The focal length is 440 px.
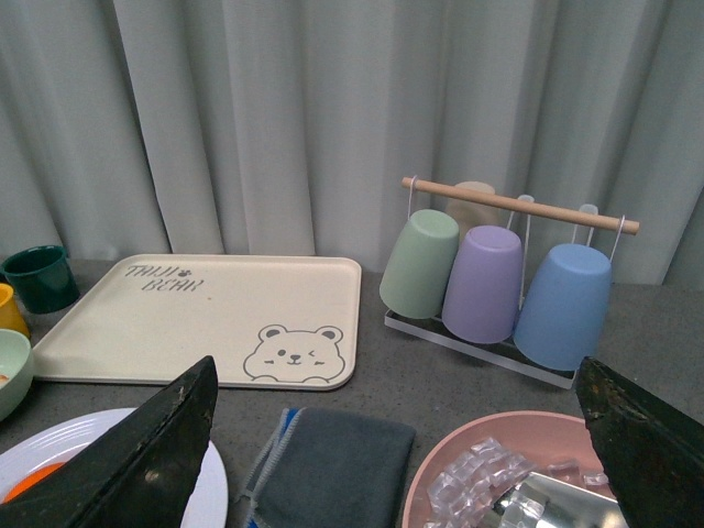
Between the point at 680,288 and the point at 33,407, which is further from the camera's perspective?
the point at 680,288

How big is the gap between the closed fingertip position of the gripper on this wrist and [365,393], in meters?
0.386

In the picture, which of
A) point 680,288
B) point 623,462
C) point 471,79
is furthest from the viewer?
point 680,288

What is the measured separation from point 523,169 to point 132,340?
1.875ft

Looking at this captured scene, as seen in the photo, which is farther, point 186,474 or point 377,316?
point 377,316

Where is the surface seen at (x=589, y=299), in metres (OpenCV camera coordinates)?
(0.211, 0.027, 0.389)

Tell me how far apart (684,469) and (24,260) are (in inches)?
29.20

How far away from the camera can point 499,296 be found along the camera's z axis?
1.412ft

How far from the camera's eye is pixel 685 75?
0.534m

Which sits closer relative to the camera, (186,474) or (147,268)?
(186,474)

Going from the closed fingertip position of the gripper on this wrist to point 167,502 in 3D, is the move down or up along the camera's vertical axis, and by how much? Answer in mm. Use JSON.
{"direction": "down", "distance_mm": 20}

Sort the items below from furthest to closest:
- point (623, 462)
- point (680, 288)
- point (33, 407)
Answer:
point (680, 288), point (33, 407), point (623, 462)

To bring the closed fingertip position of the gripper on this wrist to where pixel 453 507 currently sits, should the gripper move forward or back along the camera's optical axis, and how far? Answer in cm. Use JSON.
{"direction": "forward", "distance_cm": 18.9}

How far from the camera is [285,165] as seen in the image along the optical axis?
607 mm

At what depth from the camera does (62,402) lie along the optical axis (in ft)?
1.531

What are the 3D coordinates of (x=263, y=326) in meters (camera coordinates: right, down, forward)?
(-0.116, 0.074, 0.570)

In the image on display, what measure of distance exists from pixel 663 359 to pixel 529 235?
0.702ft

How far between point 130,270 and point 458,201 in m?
0.513

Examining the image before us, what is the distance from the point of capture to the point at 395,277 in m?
0.489

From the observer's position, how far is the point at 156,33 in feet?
1.688

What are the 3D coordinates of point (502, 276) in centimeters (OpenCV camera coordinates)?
(14.4, 0.7, 42.1)

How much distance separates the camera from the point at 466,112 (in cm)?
57.5

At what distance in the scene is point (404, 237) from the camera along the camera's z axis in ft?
1.551

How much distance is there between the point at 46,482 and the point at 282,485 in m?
0.333

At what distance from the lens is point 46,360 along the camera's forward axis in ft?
1.696

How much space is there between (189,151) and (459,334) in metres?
0.433

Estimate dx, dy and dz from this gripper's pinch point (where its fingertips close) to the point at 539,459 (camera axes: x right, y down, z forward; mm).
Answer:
(132, 120, 225)
